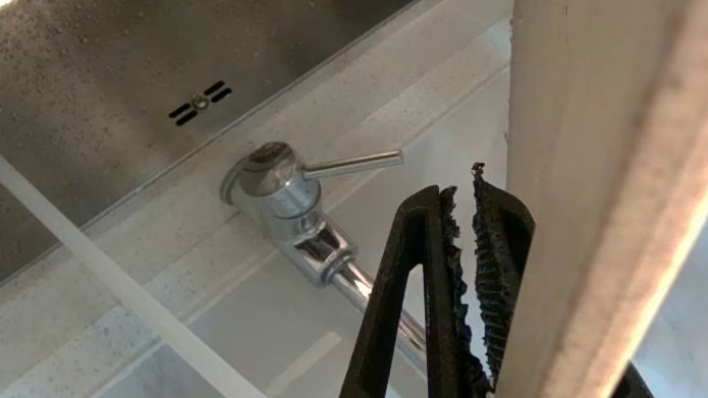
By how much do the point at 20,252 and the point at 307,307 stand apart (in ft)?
0.700

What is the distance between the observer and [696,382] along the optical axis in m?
0.545

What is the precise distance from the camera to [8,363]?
1.535 feet

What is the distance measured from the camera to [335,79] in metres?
0.582

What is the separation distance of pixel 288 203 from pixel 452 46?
0.941 ft

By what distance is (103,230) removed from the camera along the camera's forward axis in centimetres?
50.1

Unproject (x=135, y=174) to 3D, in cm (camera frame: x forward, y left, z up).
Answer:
(49.2, 16.0, 1.7)

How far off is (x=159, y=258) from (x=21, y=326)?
113 millimetres

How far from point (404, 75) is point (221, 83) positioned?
20.3 centimetres

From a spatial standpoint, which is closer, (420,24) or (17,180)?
(17,180)

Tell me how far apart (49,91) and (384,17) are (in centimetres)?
28.3

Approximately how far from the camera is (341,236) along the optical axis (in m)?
0.561

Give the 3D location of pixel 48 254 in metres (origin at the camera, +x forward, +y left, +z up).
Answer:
(0.457, 0.208, -0.039)

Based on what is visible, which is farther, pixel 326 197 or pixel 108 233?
pixel 326 197

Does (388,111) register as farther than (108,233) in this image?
Yes

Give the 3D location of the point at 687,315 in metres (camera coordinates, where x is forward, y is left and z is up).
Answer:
(0.577, -0.308, -0.108)

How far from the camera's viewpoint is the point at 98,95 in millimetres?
520

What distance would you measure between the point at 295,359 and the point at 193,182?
6.36 inches

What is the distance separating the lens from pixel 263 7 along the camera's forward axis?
57.7cm

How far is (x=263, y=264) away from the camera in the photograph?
0.562 metres

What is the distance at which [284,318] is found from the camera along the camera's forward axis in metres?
0.538
